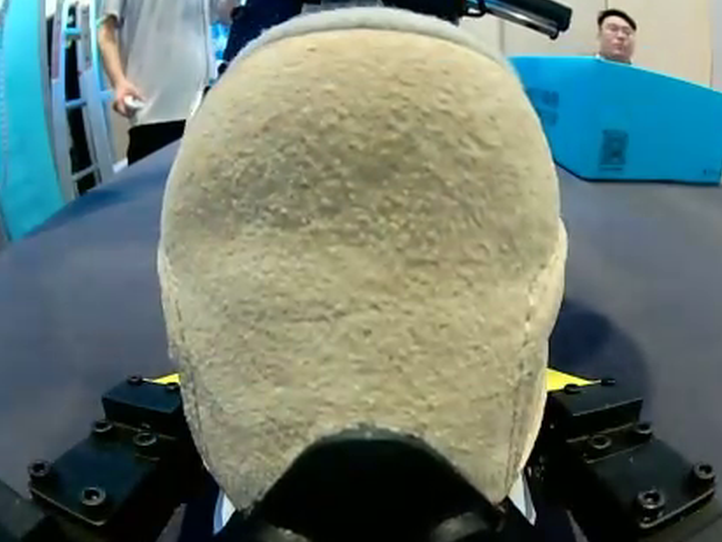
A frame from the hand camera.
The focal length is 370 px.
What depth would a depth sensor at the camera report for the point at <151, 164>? ~512 millimeters
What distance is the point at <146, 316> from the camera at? ~183 millimeters
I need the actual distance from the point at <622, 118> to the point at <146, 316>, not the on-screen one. ~479 millimeters
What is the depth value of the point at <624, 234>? ~241 millimeters
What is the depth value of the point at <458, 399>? ~54 millimeters
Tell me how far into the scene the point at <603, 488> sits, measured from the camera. ~48 millimeters
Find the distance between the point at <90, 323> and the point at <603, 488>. ~238 millimeters
